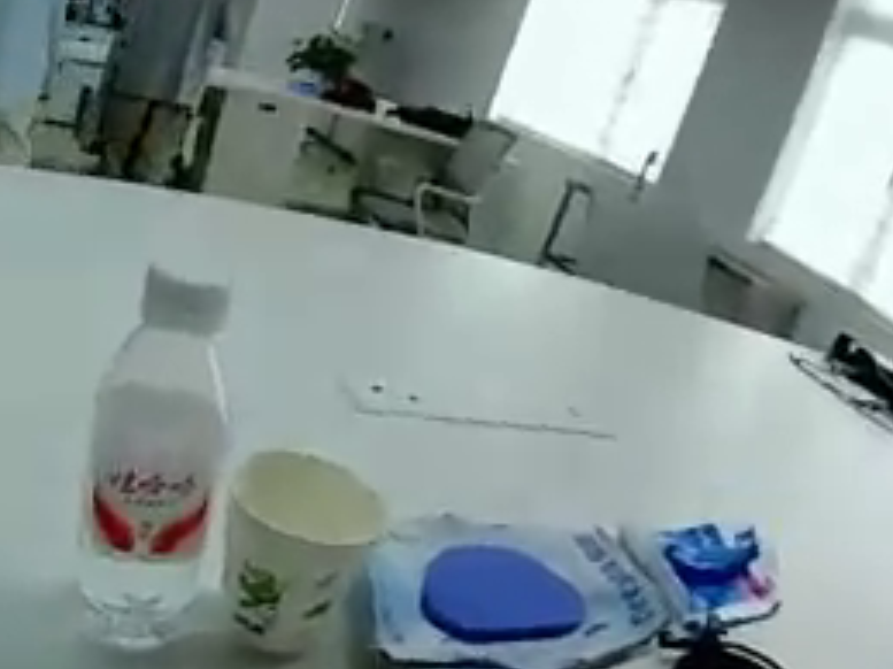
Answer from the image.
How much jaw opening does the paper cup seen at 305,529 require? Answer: about 2.4 inches
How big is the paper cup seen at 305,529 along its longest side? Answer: about 3.5 inches
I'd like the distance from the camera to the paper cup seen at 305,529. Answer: about 12.4 inches
